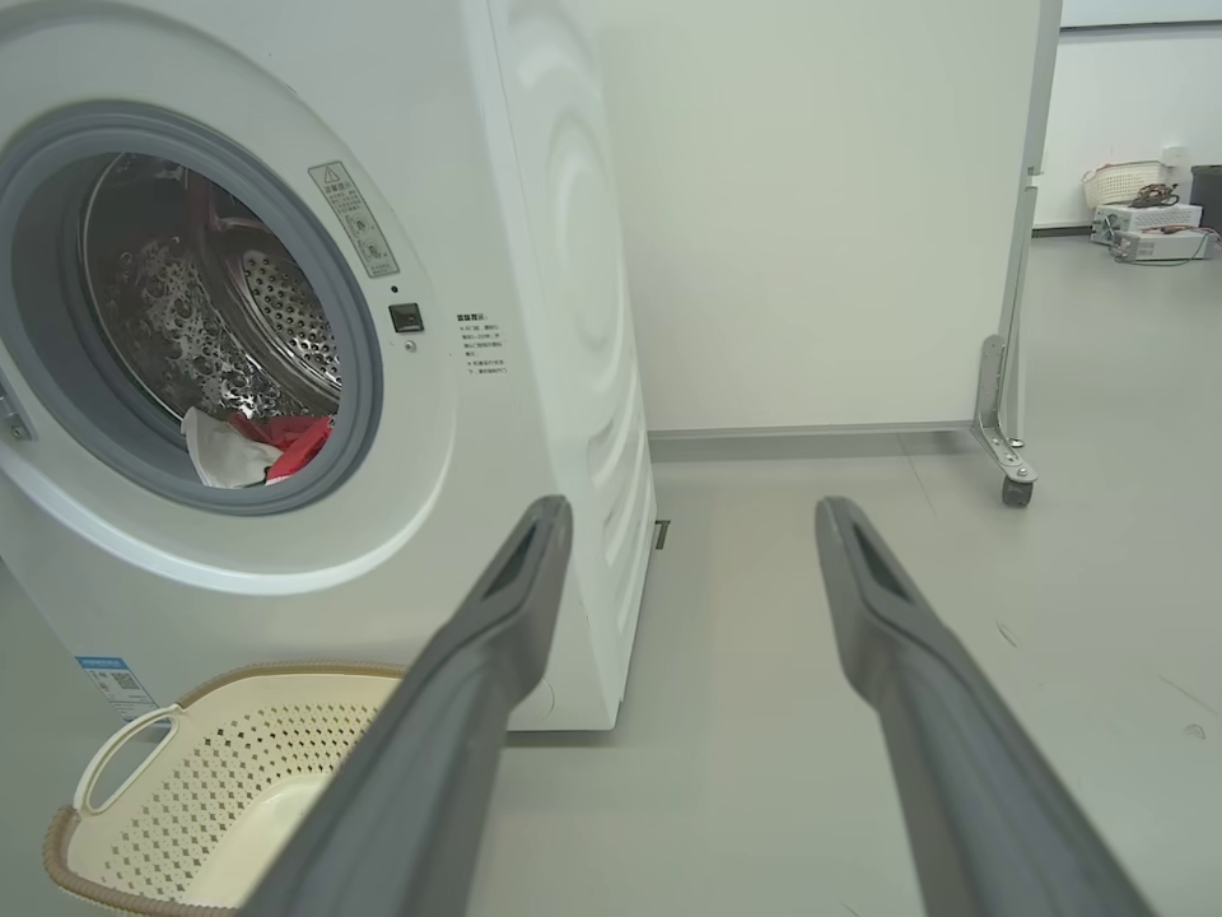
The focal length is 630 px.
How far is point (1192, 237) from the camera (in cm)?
218.6
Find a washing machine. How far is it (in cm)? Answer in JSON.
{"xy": [383, 259], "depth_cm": 44.0}
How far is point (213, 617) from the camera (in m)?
0.608
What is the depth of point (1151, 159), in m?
2.434
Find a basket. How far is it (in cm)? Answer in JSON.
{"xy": [1113, 182], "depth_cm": 247.9}
